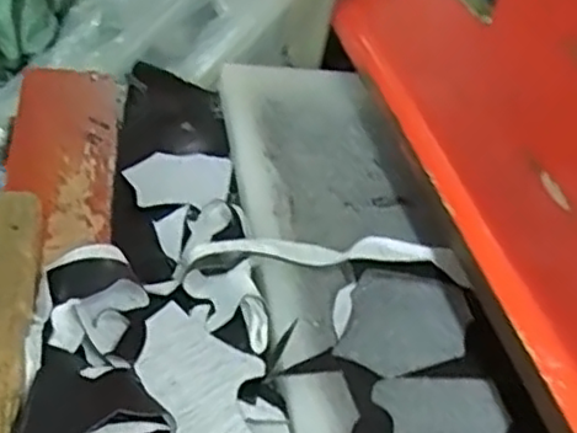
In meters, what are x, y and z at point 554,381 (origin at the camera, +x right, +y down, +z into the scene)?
(0.187, 0.117, 0.553)

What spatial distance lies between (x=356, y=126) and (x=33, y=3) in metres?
0.945

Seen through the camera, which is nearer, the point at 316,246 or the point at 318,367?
the point at 318,367

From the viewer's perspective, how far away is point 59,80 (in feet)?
2.953

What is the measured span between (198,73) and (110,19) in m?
0.276

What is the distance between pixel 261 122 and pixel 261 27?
0.162 metres

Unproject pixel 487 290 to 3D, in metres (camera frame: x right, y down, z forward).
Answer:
(0.162, 0.060, 0.634)

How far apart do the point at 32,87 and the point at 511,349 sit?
601mm

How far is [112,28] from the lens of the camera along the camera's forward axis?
1.183 m

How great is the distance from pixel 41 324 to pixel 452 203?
37.1cm

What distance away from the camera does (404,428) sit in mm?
581

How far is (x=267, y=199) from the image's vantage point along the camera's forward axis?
79.0 centimetres

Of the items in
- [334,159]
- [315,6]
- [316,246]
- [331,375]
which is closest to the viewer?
[331,375]

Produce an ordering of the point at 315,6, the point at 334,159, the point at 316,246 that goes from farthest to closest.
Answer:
the point at 315,6, the point at 334,159, the point at 316,246

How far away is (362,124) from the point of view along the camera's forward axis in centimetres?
90.0

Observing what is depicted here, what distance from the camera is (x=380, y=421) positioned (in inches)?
22.91

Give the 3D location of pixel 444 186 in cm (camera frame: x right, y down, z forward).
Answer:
(14.5, -2.8, 71.9)

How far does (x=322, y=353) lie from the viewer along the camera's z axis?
629 millimetres

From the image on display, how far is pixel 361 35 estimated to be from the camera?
3.167 feet

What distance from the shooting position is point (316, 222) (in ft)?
2.538

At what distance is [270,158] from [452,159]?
205 mm

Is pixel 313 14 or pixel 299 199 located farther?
pixel 313 14
